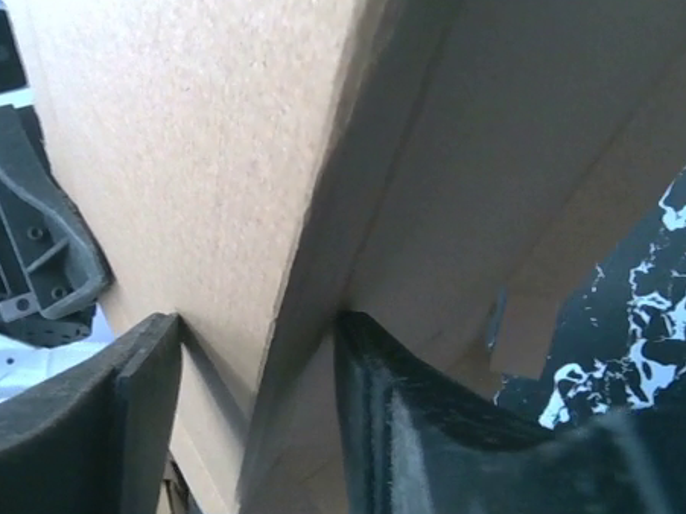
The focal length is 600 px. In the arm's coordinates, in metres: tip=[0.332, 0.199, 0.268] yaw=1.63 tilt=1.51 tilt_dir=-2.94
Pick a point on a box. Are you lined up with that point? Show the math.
Box: pixel (309, 116)
Where the gripper would land, going straight down: right of the image
Offset right in the image ~ 0.076 m (as if seen from straight overhead; perspective puts the point's pixel left of the landing spot)
Offset up in the image ~ -0.007 m
Image right, in the arm's axes = (cos(yaw), sin(yaw)) = (cos(1.63), sin(1.63)) = (-0.059, 0.998)
Image up, in the arm's axes = (-sin(yaw), cos(yaw)) = (-0.998, -0.059)
Move = offset right * image right + offset up * image up = 0.076 * (-0.059, 0.998) + (-0.007) * (-0.998, -0.059) = (0.003, 0.076) m
Goal = tip + move = (0.332, 0.199) + (0.003, 0.076) = (0.335, 0.275) m
Distance to move = sqrt(0.003**2 + 0.076**2) = 0.076 m
Lined up (within 0.02 m)? 0.076 >= 0.02, so no
